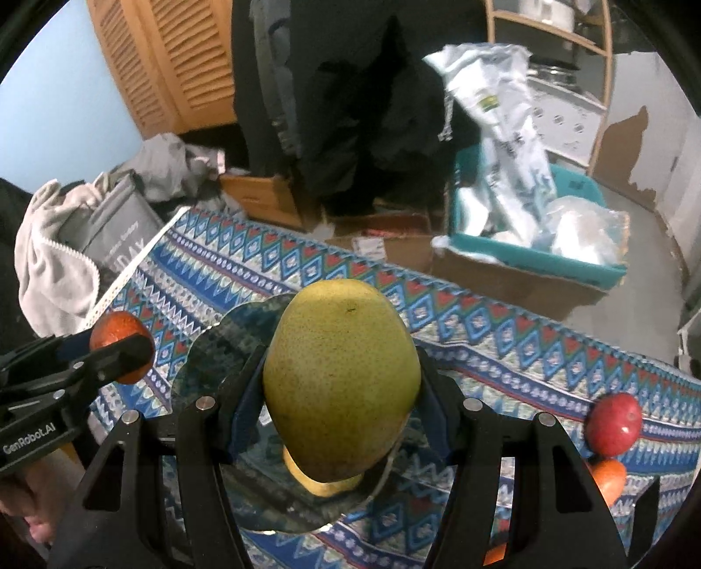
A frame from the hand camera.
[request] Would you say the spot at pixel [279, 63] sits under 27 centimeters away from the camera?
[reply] no
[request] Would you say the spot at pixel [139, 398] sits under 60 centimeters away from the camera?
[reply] yes
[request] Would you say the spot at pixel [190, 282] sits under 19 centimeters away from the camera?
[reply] no
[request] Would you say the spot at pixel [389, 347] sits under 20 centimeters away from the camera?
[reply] yes
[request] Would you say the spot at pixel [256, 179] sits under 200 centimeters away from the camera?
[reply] yes
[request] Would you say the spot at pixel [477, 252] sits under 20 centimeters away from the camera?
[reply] no
